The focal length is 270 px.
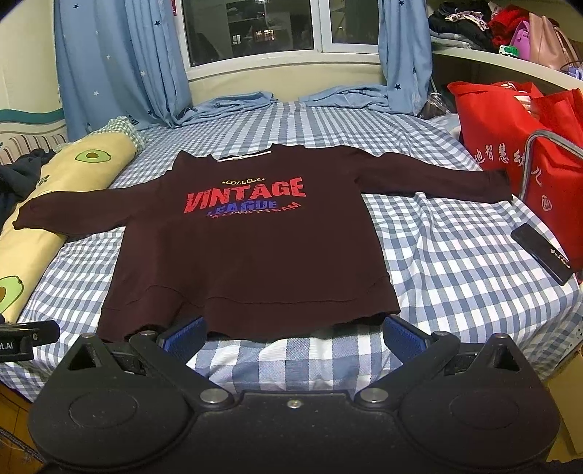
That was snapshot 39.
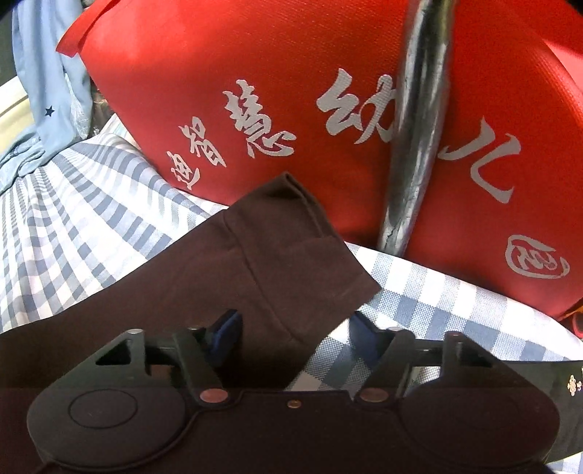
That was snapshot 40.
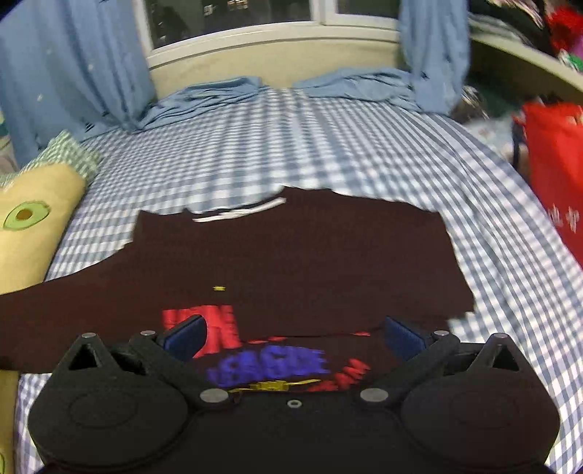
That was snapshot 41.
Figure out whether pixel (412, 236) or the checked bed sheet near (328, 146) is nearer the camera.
pixel (412, 236)

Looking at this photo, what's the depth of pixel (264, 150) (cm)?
68.6

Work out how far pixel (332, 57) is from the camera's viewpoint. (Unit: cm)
99.5

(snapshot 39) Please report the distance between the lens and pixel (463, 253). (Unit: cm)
41.6

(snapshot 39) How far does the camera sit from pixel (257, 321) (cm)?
34.3

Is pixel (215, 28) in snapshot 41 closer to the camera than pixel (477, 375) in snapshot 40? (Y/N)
N

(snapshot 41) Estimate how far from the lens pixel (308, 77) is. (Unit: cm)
106.3

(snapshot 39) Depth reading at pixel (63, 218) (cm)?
54.0

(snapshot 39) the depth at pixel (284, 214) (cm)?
51.2

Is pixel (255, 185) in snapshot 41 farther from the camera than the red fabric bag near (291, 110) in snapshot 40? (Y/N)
Y

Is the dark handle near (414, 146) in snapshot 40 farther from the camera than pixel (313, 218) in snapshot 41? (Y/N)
N

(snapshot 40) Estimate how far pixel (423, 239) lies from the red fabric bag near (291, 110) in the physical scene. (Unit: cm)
11.1

